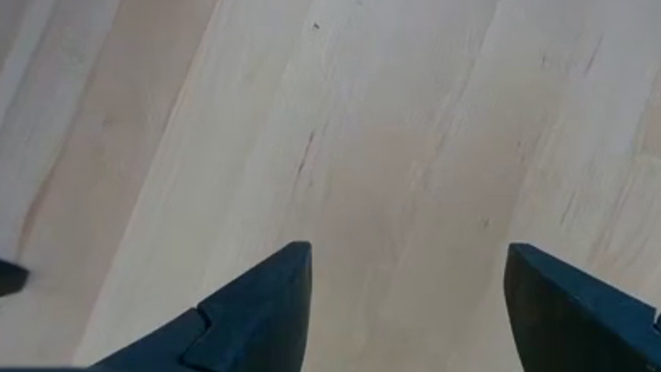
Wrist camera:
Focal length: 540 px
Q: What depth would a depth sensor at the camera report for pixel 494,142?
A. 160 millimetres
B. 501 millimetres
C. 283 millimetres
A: C. 283 millimetres
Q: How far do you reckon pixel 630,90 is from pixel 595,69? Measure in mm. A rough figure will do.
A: 22 millimetres
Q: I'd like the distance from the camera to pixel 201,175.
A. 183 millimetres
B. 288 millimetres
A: B. 288 millimetres
